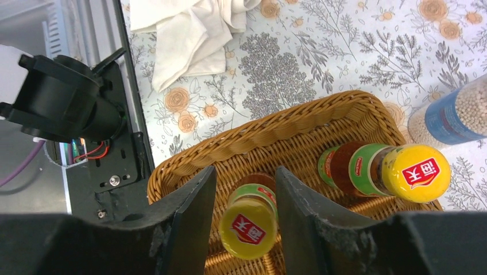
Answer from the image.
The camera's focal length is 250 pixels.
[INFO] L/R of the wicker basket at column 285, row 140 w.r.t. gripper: right
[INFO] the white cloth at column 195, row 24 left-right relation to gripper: left
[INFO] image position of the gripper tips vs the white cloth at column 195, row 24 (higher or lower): lower
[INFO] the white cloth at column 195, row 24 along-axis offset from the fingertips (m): 0.253
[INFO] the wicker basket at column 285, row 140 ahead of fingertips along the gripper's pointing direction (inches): 5.3
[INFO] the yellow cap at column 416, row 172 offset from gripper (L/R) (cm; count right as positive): 9.5
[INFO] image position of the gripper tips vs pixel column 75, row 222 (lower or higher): higher
